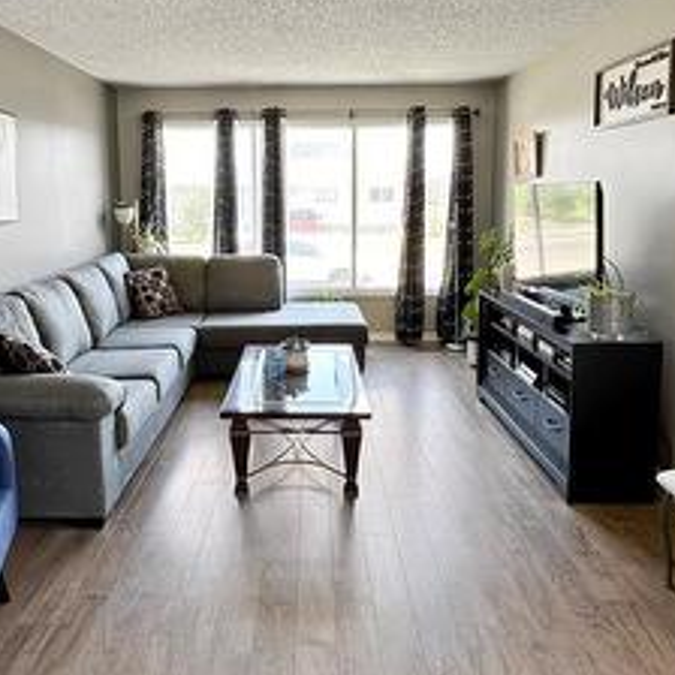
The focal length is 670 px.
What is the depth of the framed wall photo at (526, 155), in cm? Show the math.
Edge pixels: (528, 129), (528, 180)
Actual size: about 38.8 cm
Apparent size = 180 - 129 = 51 px
Distance = focal length * actual size / apparent size = 670 * 38.8 / 51 = 509.7 cm
